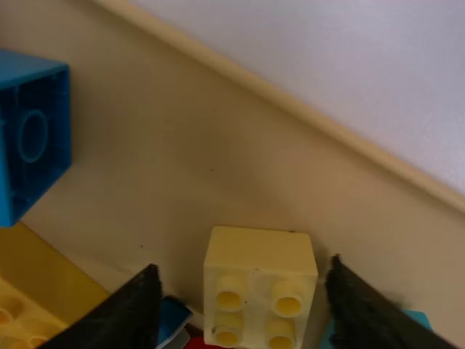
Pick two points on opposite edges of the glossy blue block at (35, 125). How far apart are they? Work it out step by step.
Physical size: about 3.7 cm
Endpoints: (35, 57), (35, 202)
Apparent size = 202 - 57 = 145 px
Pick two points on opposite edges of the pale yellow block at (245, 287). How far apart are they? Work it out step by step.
Physical size: about 3.1 cm
Endpoints: (203, 286), (314, 290)
Apparent size = sqrt((314 - 203)^2 + (290 - 286)^2) = 111 px
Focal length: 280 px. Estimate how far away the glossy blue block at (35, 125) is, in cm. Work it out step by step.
Distance = focal length * physical size / apparent size = 280 * 3.7 / 145 = 7.1 cm
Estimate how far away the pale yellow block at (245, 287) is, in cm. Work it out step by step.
Distance = focal length * physical size / apparent size = 280 * 3.1 / 111 = 7.8 cm
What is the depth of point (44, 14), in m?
0.071
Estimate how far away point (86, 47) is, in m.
0.074
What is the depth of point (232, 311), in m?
0.080
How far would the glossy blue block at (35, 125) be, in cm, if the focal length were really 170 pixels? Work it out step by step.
Distance = focal length * physical size / apparent size = 170 * 3.7 / 145 = 4.3 cm
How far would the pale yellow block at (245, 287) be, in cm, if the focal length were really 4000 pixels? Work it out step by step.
Distance = focal length * physical size / apparent size = 4000 * 3.1 / 111 = 111.7 cm
